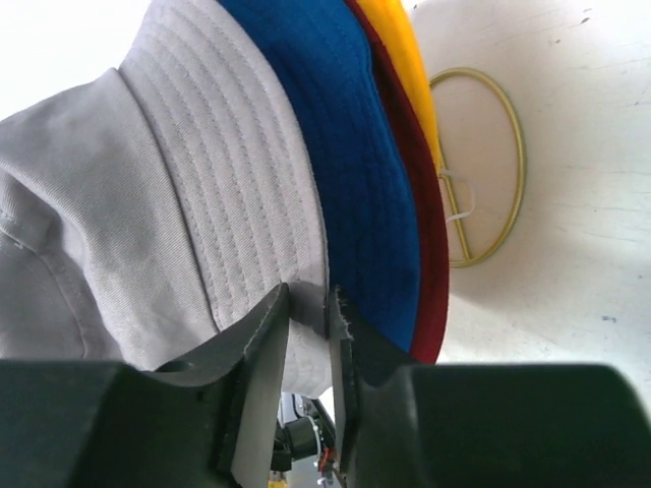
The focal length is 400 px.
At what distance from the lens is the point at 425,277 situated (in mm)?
147

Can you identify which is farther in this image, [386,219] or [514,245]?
[514,245]

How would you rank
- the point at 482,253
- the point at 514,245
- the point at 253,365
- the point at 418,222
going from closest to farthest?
the point at 253,365 < the point at 418,222 < the point at 514,245 < the point at 482,253

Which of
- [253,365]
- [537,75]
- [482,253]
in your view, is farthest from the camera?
[482,253]

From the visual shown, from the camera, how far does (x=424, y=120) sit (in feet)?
0.47

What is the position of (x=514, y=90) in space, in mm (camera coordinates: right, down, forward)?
(112, -94, 234)

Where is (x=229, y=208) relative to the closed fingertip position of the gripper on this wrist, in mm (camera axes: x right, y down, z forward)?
(-30, -32, 1)

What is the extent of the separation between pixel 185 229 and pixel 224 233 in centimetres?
1.7

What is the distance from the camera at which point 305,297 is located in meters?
0.15

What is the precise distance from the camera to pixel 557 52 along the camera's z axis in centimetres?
20.5

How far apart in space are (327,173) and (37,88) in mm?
752

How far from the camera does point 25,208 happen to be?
0.16 metres

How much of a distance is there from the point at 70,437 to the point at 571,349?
247 millimetres

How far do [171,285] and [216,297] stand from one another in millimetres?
19

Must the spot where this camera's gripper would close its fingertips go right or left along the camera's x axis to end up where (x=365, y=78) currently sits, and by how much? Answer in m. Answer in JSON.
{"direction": "right", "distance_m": 0.020}

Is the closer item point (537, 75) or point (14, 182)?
point (14, 182)

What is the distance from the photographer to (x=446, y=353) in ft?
1.08

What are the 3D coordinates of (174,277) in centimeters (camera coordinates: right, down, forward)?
(-6.0, 1.1, 15.8)

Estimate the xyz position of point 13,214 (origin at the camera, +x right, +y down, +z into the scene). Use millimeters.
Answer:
(-123, -14, 156)

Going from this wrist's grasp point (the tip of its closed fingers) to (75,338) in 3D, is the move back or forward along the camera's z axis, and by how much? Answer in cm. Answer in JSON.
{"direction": "forward", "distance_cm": 3.0}

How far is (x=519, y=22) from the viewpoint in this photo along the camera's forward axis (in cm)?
22.5

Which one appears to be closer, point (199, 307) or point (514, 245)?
point (199, 307)

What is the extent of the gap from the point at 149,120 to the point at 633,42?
0.21 m

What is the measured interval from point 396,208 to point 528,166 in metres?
0.13

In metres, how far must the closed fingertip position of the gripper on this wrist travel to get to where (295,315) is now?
0.01

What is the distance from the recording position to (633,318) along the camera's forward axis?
186 mm

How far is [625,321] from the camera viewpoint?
19.0cm
